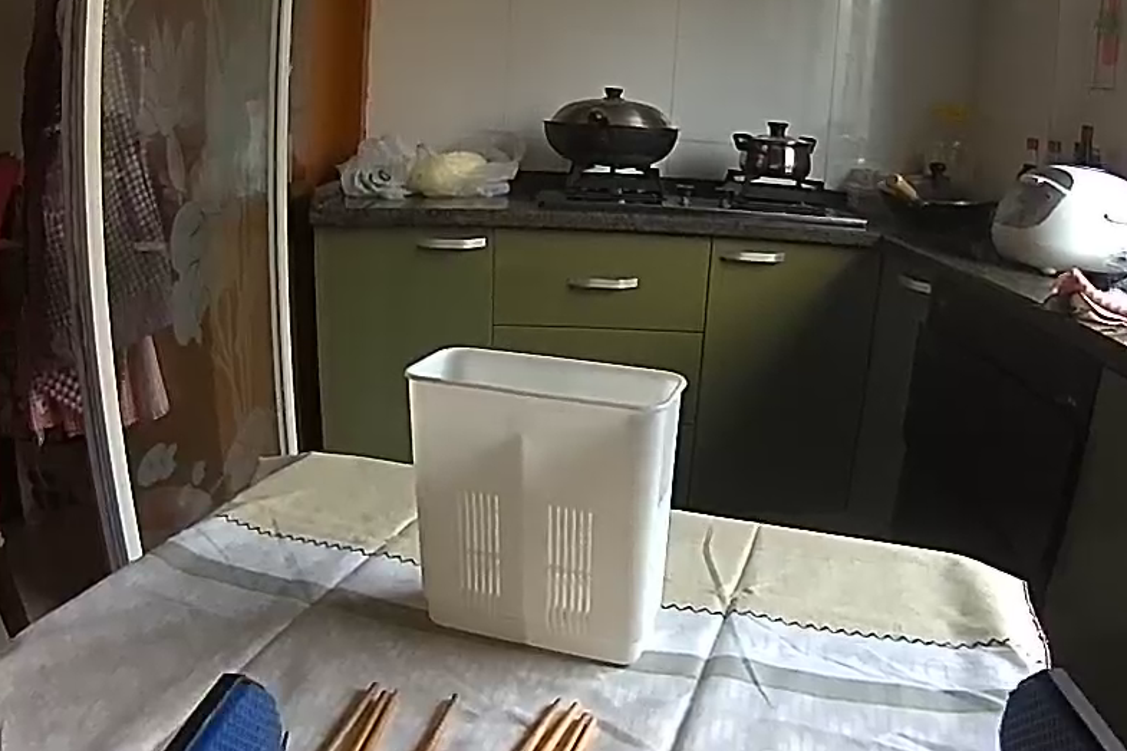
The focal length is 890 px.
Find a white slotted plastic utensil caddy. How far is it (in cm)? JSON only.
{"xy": [544, 464], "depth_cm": 45.6}
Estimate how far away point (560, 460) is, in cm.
45.2
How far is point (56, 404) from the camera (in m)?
1.301
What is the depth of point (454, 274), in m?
1.872
